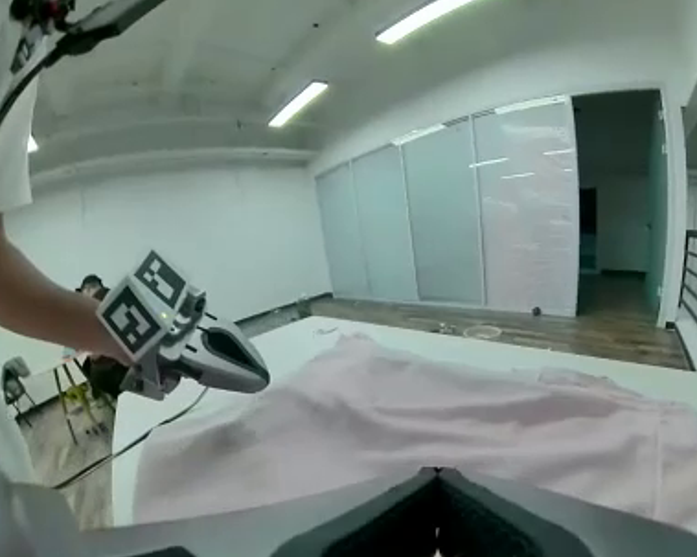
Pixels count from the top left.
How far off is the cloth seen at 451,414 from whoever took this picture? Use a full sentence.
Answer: The cloth seen at 451,414 lies at roughly 27 cm from the camera.
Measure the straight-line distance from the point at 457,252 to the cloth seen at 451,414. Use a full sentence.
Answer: The direct distance between the point at 457,252 and the cloth seen at 451,414 works out to 333 cm.
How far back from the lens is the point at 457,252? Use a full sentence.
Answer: The distance from the camera to the point at 457,252 comes out to 333 cm.
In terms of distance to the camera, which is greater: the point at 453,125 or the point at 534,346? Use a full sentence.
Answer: Of the point at 453,125 and the point at 534,346, the more distant from the viewpoint is the point at 453,125.
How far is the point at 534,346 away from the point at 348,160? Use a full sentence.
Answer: The straight-line distance between the point at 534,346 and the point at 348,160 is 402 cm.
